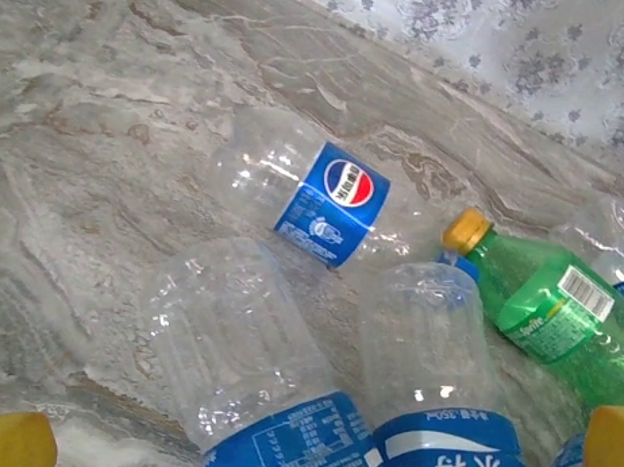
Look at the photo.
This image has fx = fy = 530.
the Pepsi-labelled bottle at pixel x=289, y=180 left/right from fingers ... left 13 millimetres
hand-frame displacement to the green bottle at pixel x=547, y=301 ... right 127 millimetres / down 83 millimetres / forward 179 millimetres
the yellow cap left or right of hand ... right
